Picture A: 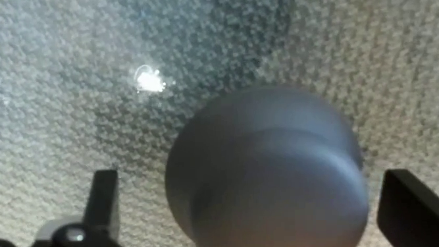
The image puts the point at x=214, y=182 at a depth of 13.8 centimetres.
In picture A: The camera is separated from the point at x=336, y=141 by 14.5 centimetres.
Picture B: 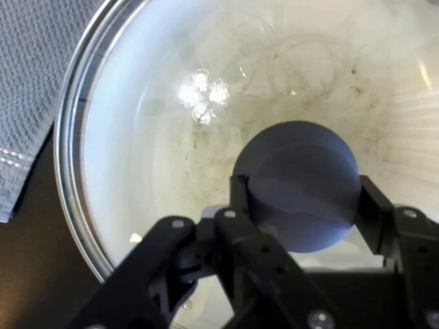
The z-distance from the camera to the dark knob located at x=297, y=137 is 15.5 centimetres.
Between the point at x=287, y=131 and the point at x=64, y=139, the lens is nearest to the point at x=287, y=131.
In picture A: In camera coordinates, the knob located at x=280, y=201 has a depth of 13.8 centimetres.
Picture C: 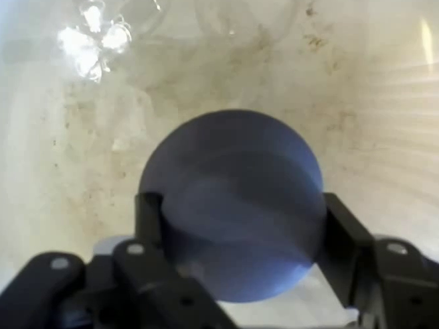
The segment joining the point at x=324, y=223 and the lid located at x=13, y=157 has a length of 16.4 centimetres.
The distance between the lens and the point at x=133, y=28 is 24.5 centimetres.
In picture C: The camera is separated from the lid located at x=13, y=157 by 24.3 centimetres.
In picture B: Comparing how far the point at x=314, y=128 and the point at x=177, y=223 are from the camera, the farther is the point at x=314, y=128.
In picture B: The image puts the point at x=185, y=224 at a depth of 11.7 centimetres.
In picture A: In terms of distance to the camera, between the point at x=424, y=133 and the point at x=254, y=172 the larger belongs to the point at x=424, y=133.
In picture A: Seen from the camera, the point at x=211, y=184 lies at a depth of 13.8 centimetres.
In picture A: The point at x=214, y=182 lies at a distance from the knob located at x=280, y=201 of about 1.9 centimetres.
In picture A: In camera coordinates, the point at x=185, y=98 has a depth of 18.1 centimetres.
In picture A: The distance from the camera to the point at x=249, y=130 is 14.0 centimetres.
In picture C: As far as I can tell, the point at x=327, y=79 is 26.6 centimetres from the camera.
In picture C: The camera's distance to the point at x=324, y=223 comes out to 16.3 centimetres.
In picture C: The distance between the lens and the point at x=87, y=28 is 24.0 centimetres.
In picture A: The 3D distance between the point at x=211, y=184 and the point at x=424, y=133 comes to 10.0 centimetres.
